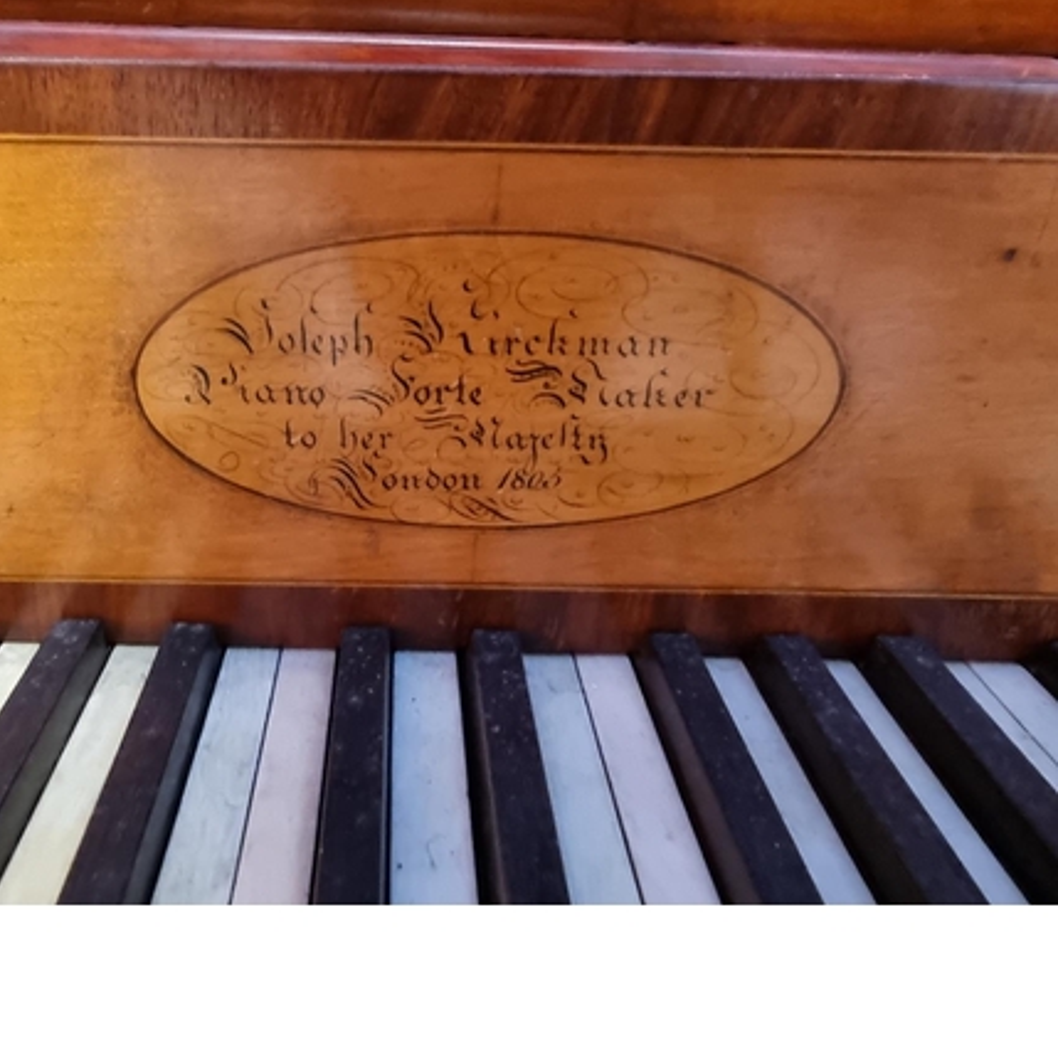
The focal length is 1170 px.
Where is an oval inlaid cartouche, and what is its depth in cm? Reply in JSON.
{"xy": [487, 378], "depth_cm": 25.3}
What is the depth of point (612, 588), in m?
0.274
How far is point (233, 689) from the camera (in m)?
0.268
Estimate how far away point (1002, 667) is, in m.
0.282
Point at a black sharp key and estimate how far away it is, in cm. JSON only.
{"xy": [146, 775], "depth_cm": 23.8}
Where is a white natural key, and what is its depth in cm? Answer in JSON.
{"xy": [287, 783], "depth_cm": 24.3}
